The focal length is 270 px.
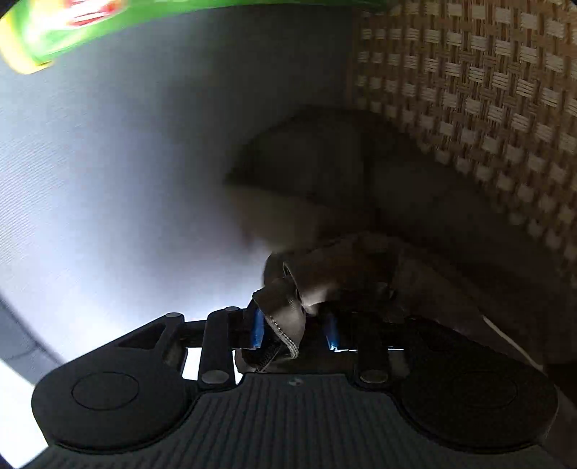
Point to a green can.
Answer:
(108, 18)

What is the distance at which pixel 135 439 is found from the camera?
33mm

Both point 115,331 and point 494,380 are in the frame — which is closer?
point 494,380

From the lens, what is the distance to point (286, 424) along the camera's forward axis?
0.043 meters

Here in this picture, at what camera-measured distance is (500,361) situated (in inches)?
1.95

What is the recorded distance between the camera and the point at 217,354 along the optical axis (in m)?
0.067

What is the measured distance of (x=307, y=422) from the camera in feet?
0.142

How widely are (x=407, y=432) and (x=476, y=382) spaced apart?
2.4 cm

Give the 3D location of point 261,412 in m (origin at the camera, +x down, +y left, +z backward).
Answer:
(0.036, 0.005, -0.046)

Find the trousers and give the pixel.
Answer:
(450, 224)

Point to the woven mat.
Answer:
(486, 90)

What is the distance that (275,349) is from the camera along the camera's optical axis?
0.349 feet

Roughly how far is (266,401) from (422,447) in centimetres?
3.4

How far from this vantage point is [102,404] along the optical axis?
1.51 inches

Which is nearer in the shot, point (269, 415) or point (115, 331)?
point (269, 415)

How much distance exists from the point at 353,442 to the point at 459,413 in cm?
2.4

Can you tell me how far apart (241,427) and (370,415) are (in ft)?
0.085

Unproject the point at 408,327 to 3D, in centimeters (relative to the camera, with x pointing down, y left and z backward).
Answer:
(2.9, -4.0, -7.8)

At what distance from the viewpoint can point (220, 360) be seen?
0.064m

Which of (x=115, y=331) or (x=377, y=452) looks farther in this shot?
(x=115, y=331)
